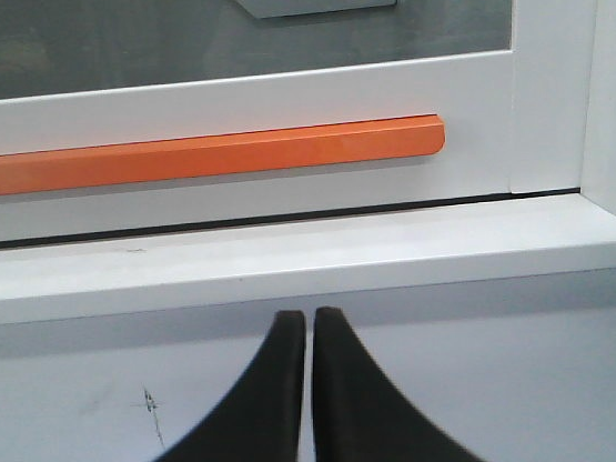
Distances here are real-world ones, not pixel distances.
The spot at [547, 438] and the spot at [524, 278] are 14.4 centimeters apart.
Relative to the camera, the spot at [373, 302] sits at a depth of 38.4 centimeters.
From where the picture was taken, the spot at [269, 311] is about 38.4 centimeters away.
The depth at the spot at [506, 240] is 36.8 centimeters.
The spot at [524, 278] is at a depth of 37.5 centimeters.
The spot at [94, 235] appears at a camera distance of 41.4 centimeters.
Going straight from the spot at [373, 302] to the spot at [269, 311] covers 7.3 centimeters.
